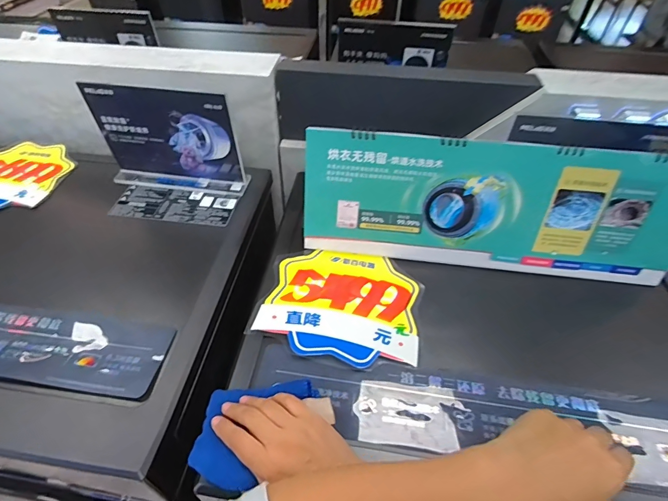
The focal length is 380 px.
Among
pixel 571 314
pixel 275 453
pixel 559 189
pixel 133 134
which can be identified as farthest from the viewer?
pixel 133 134

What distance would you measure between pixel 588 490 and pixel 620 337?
319mm

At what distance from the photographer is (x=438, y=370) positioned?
1.472 ft

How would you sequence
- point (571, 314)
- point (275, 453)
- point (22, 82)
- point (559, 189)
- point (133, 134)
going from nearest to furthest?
1. point (275, 453)
2. point (559, 189)
3. point (571, 314)
4. point (133, 134)
5. point (22, 82)

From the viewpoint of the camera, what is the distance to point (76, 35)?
0.842 m

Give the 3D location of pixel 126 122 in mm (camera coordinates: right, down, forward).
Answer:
(-339, -208, 602)

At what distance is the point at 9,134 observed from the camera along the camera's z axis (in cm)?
80.8

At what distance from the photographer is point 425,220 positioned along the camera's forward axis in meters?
0.521

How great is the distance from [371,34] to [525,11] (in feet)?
6.451

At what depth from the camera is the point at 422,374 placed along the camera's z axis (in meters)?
0.439

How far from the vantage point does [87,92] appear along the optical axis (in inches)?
22.47

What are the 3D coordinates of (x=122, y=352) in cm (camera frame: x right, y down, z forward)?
(-25.6, 12.4, 44.7)

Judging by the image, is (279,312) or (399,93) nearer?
(279,312)

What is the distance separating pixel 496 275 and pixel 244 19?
249.5 centimetres

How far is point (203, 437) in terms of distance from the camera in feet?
1.167

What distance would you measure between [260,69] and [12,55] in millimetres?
472

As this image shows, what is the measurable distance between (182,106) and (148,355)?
36.5 centimetres

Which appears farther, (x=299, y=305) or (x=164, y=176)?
(x=164, y=176)

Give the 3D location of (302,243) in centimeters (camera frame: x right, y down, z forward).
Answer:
(-4.8, -1.0, 56.7)

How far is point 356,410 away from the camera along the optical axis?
0.411 metres

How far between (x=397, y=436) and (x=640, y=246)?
0.570 meters

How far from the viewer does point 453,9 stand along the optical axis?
2.139 metres

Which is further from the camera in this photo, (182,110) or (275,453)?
(182,110)
